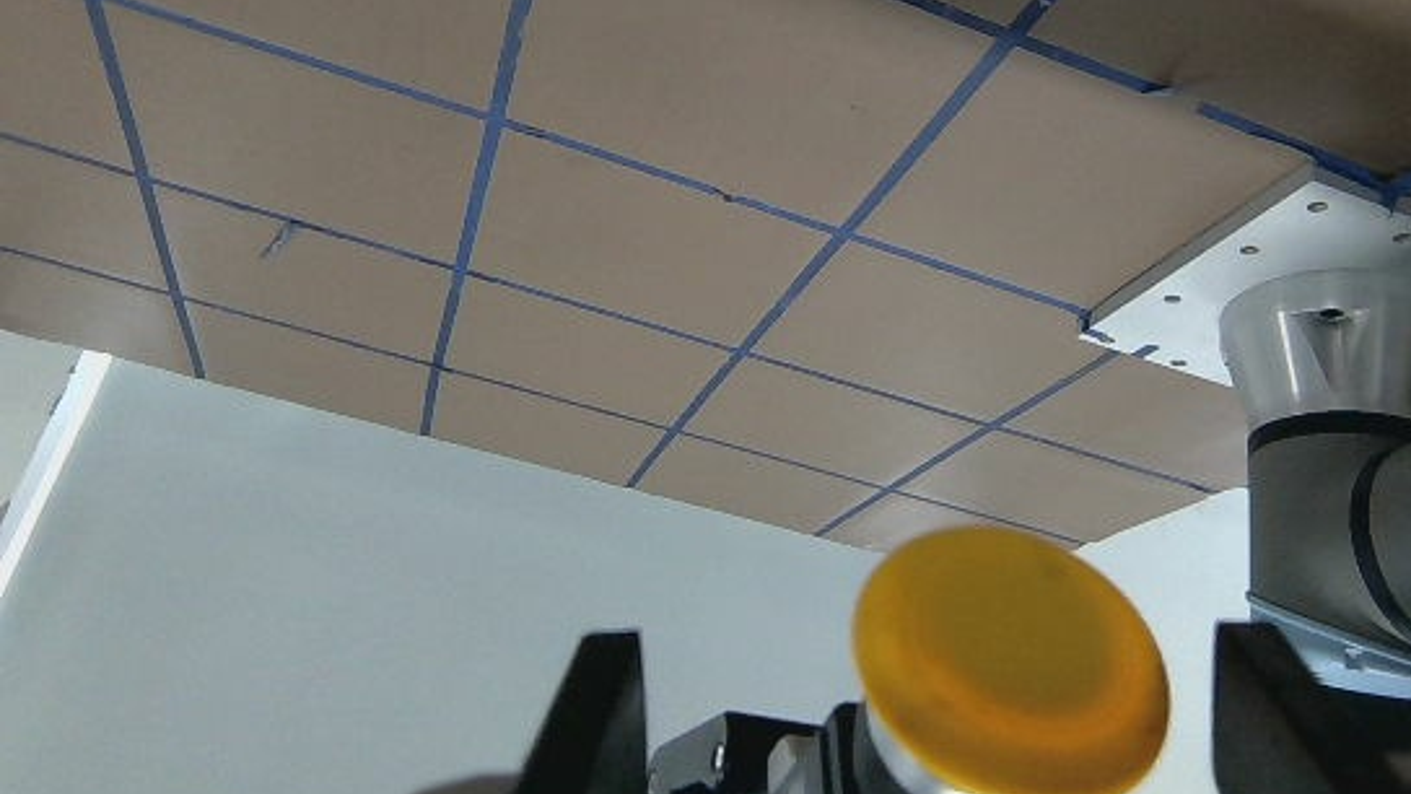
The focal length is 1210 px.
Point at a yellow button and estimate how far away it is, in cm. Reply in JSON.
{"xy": [1012, 670], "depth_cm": 21.8}
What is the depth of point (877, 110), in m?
0.676
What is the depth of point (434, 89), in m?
0.731
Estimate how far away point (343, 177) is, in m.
0.848
